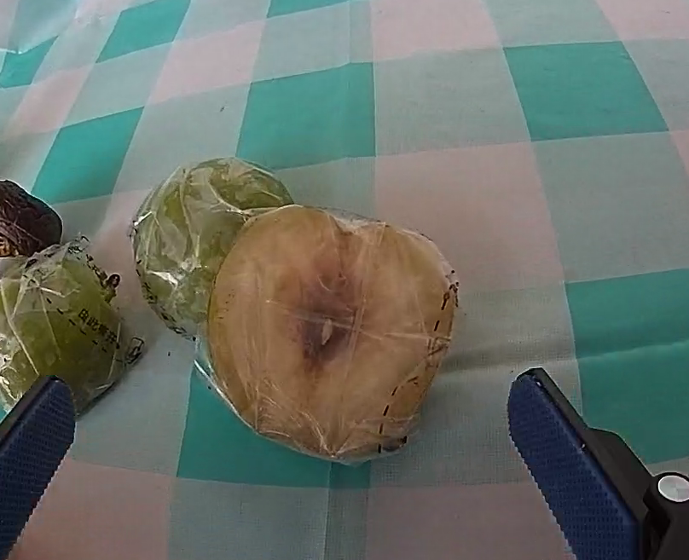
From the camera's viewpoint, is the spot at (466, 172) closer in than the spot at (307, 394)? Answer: Nope.
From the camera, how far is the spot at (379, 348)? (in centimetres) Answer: 11.9
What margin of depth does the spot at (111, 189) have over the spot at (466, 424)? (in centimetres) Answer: 7.5
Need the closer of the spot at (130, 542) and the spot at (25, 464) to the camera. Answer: spot at (25, 464)
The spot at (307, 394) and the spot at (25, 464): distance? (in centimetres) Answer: 6.3
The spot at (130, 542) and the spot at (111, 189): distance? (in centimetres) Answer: 14.5
